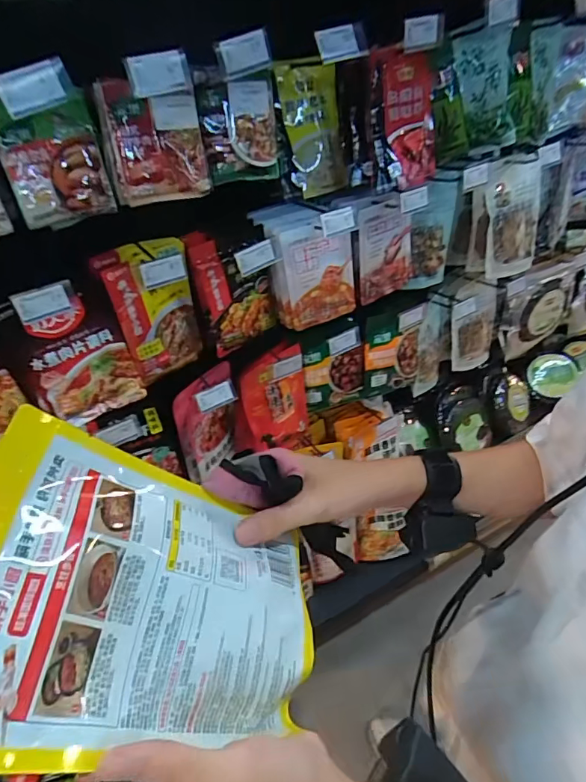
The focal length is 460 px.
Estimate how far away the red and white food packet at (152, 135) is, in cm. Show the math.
Edges: (116, 78), (141, 206)
Real size ~ 18.9 cm
Size in pixels = sqrt((141 - 116)**2 + (206 - 78)**2) = 130 px
Depth = focal length * real size / size in pixels = 460 * 18.9 / 130 = 66.9 cm
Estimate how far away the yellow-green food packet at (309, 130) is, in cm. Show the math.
Edges: (302, 61), (317, 197)
Real size ~ 24.3 cm
Size in pixels = sqrt((317 - 302)**2 + (197 - 61)**2) = 137 px
Depth = focal length * real size / size in pixels = 460 * 24.3 / 137 = 81.6 cm
